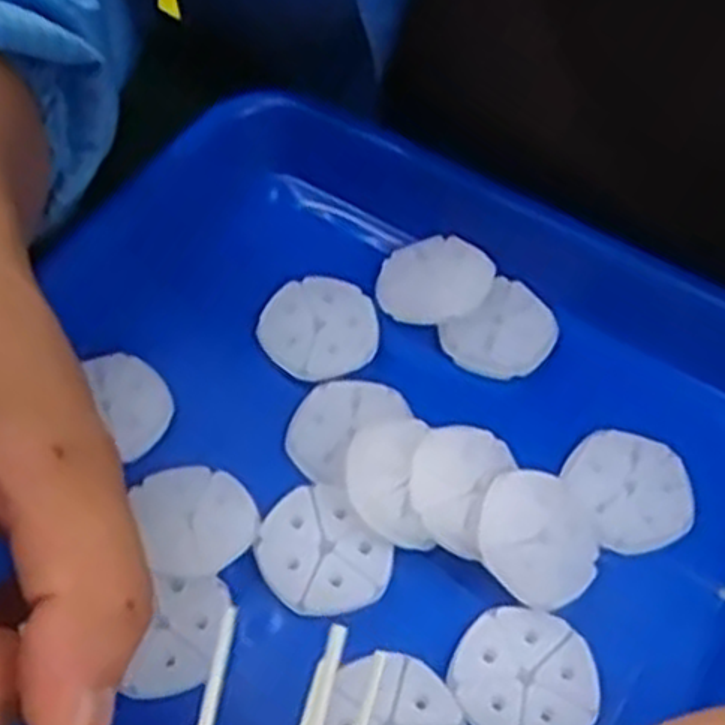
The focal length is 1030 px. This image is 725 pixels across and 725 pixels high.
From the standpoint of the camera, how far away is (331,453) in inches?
12.08

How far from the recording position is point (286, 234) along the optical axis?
37.5 cm

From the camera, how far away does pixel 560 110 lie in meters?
0.355

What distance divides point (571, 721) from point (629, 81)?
20.6 cm

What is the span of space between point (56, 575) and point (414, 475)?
12.7 centimetres

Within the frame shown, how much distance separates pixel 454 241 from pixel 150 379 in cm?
11.2

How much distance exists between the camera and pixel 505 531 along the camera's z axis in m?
0.284

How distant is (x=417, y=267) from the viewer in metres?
0.346

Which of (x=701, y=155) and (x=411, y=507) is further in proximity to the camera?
(x=701, y=155)

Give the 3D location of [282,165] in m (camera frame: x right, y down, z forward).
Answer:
(-0.029, -0.071, 0.372)

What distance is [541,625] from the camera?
279 mm

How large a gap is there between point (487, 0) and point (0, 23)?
0.157 metres

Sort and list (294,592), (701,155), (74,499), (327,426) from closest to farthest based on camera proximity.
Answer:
(74,499), (294,592), (327,426), (701,155)

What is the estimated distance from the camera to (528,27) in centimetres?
34.8

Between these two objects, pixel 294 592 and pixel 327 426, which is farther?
pixel 327 426

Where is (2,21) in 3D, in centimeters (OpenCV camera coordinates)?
(-10.0, -9.5, 28.6)

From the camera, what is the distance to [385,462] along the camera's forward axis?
0.292 m

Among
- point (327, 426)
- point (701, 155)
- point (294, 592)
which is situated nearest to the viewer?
point (294, 592)

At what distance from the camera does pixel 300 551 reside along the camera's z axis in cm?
28.8

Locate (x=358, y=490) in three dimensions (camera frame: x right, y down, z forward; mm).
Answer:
(-1, 36, 288)

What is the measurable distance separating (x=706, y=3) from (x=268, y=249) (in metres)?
0.164

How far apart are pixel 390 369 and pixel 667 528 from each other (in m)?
0.097

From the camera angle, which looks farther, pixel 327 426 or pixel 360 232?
pixel 360 232
